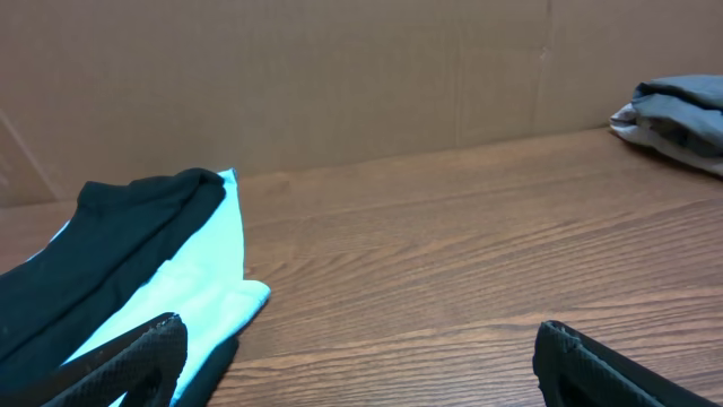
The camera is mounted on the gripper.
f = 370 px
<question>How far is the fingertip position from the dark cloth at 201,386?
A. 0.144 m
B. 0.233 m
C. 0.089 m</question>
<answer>B</answer>
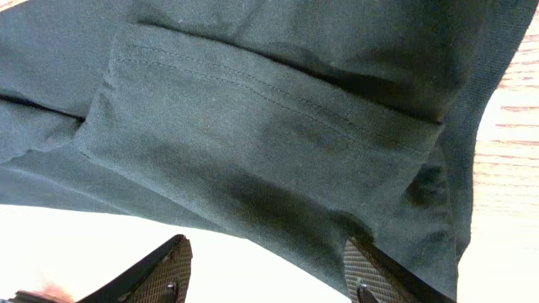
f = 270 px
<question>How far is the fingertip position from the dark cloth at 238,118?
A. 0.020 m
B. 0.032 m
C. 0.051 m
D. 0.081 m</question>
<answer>D</answer>
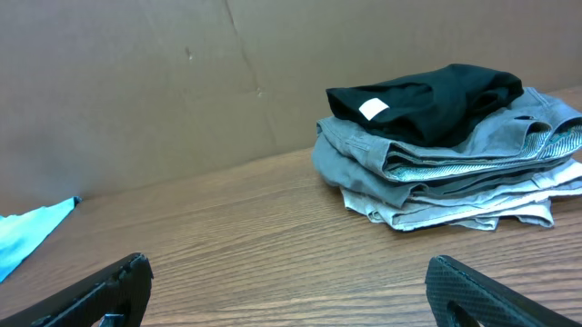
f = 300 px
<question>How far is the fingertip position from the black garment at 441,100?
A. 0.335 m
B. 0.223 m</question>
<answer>A</answer>
